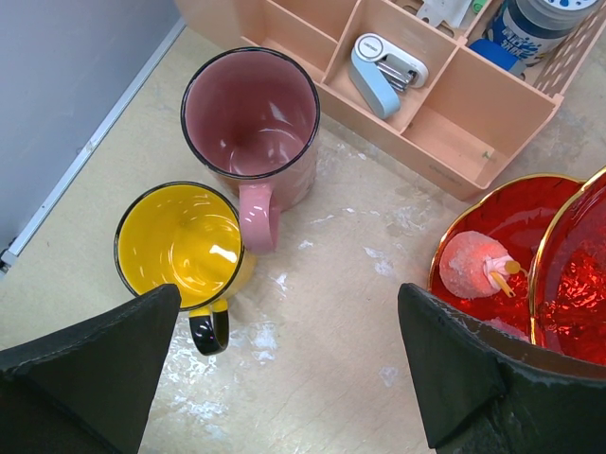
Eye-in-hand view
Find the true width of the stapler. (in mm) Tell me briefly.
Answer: 56 mm
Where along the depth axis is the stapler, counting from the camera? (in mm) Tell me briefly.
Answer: 307 mm, roughly.
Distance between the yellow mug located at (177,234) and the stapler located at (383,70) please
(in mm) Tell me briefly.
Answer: It's about 224 mm.
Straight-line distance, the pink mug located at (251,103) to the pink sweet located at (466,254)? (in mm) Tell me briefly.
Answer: Roughly 206 mm.
